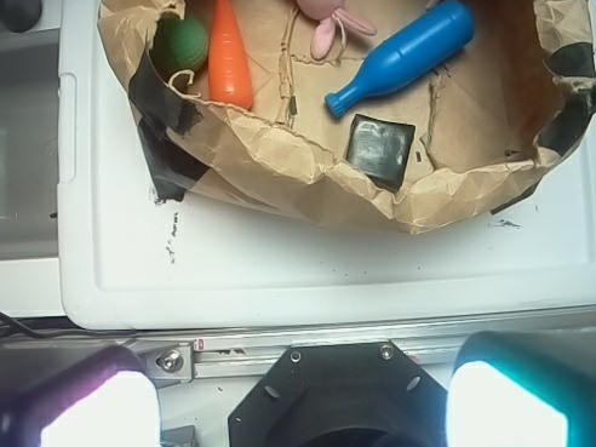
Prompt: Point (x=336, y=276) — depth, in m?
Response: Approx. 0.277 meters.

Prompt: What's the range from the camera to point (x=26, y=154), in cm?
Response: Approx. 32.7 centimeters.

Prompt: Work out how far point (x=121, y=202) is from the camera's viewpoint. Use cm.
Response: Approx. 28.4 centimeters.

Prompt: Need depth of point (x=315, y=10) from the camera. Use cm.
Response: Approx. 27.3 centimeters.

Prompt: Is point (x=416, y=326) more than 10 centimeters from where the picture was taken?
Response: Yes.

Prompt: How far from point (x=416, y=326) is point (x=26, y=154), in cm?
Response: Approx. 34.4 centimeters.

